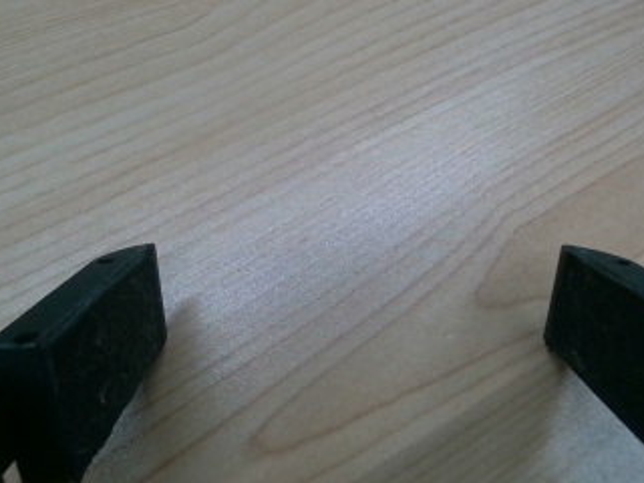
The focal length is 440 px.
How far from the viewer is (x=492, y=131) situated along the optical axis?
129 millimetres

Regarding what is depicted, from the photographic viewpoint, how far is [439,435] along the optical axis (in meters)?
0.091

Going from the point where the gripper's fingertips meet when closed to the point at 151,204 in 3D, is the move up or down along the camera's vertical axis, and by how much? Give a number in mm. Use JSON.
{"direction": "up", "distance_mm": 18}

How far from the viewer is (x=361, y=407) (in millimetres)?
94

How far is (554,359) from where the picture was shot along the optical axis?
0.099 m

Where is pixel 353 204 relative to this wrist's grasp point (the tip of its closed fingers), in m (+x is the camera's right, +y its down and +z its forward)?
(0.001, -0.017, 0.003)

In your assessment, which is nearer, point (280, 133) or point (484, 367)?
point (484, 367)

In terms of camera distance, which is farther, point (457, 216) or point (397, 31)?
point (397, 31)

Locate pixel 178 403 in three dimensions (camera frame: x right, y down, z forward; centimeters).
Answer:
(-3.1, 3.5, 9.3)

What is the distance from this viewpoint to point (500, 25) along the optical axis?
15.1 cm

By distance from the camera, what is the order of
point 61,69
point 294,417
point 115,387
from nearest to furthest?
point 115,387
point 294,417
point 61,69

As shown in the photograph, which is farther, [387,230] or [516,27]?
[516,27]

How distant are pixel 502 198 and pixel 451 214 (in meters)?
0.015

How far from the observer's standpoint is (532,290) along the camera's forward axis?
4.19 inches

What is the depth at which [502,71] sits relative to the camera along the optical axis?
14.1 cm

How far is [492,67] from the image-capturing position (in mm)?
142

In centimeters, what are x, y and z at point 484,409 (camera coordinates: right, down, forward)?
(3.5, 3.6, 9.4)

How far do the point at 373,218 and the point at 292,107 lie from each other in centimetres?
4.4

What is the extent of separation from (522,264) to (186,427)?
3.44 inches

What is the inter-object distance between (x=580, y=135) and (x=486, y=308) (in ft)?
0.212

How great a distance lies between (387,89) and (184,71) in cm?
6.5

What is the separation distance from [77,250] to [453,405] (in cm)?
9.7

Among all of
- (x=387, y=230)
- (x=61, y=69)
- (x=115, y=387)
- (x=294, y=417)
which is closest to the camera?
(x=115, y=387)

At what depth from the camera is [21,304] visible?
0.102 metres

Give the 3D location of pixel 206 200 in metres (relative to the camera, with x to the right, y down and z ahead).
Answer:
(-0.031, -0.011, 0.117)

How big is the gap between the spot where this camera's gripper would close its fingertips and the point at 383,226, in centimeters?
1.5

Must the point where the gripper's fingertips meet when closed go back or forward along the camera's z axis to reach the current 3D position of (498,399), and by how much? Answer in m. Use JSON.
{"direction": "back", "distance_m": 0.019}
